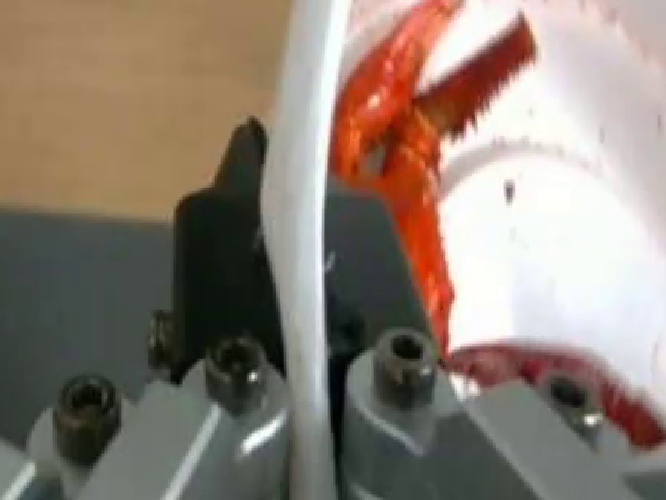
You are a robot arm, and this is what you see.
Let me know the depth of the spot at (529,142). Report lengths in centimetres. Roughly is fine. I'd say 23cm.
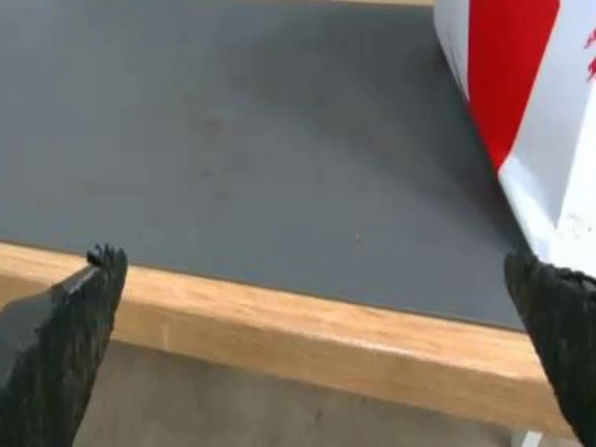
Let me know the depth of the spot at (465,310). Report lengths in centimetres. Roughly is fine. I'd say 22cm.
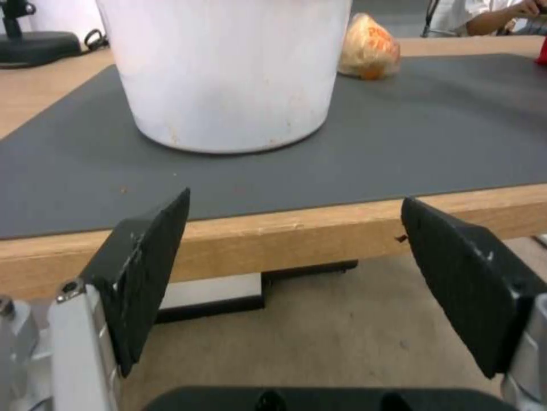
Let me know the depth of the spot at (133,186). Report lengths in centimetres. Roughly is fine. I'd say 19cm.
